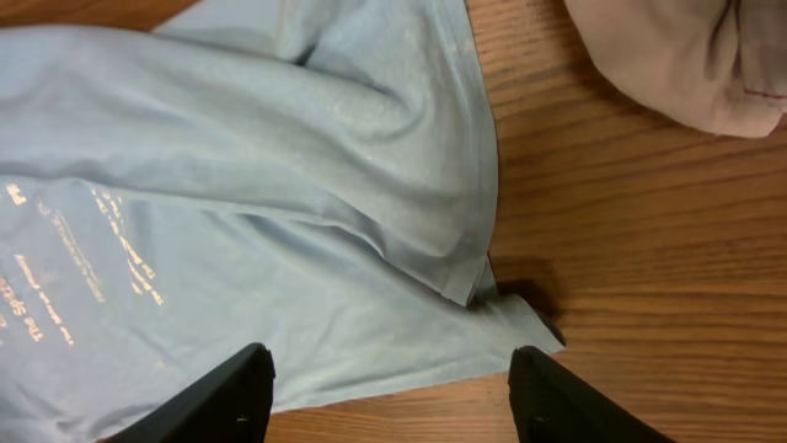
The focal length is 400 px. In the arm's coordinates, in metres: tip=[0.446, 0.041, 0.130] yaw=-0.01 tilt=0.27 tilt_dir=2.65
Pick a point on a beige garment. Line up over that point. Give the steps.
Beige garment: at (690, 54)
Going straight down, the gripper lands at: (448, 214)
Error right in the picture ≈ 0.084 m
Error up in the picture ≈ 0.076 m
Picture right, in the arm's axes = (cos(yaw), sin(yaw)) = (cos(-0.01), sin(-0.01)) = (1.000, -0.010)
Picture up, in the arm's axes = (-sin(yaw), cos(yaw)) = (0.010, 1.000)
Move = error right * picture right + error up * picture up = 0.084 * (1.000, -0.010) + 0.076 * (0.010, 1.000) = (0.085, 0.075) m
Target = tip + move = (0.446, 0.041) + (0.085, 0.075) = (0.531, 0.116) m
Distance to move = sqrt(0.085^2 + 0.075^2) = 0.113 m
Lined up before moving (within 0.02 m)? 0.113 >= 0.02, so no
